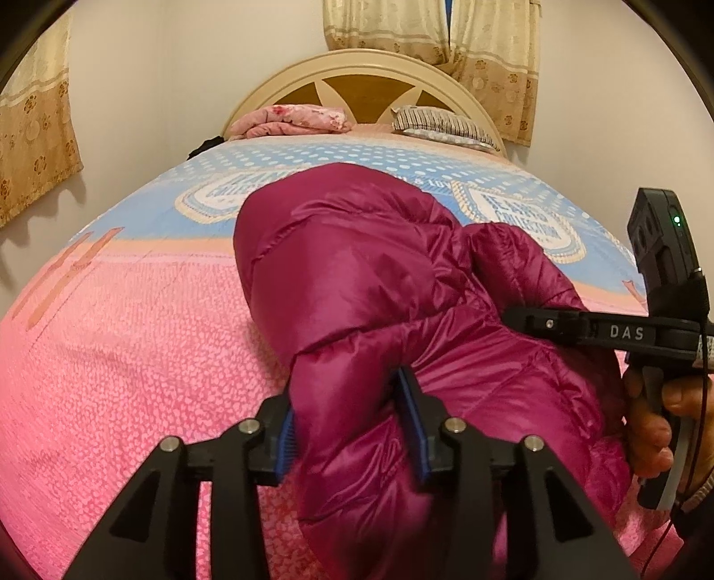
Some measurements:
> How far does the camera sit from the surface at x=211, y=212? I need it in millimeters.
The depth is 405 millimeters.
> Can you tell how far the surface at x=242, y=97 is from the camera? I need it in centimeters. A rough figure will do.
134 centimeters.
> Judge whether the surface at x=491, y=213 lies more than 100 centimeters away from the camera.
No.
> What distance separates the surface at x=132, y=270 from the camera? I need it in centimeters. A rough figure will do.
Roughly 28 centimeters from the viewpoint.
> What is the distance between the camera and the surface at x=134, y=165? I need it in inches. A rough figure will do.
47 inches.
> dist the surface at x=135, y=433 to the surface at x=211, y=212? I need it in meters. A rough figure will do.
About 0.37 meters apart.
